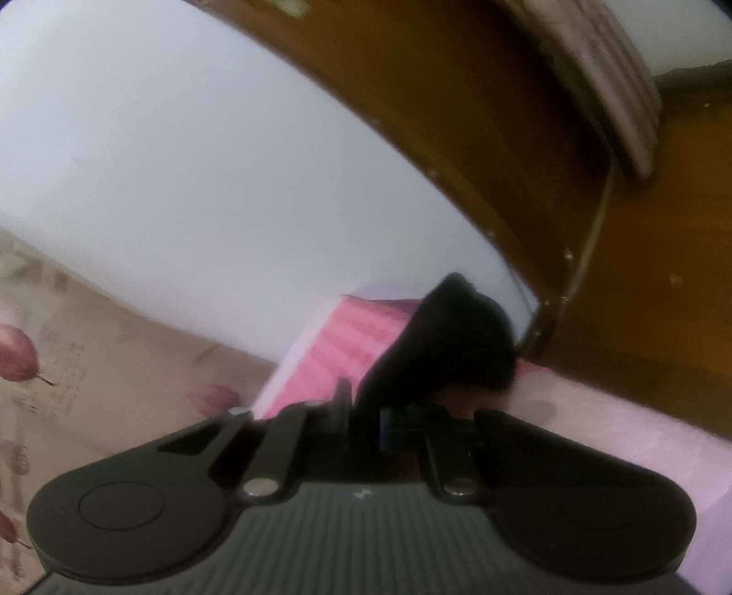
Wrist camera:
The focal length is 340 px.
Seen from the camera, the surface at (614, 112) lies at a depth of fifty-one centimetres.
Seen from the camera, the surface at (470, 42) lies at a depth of forty-seven centimetres.
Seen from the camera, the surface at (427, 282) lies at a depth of fifty-three centimetres.
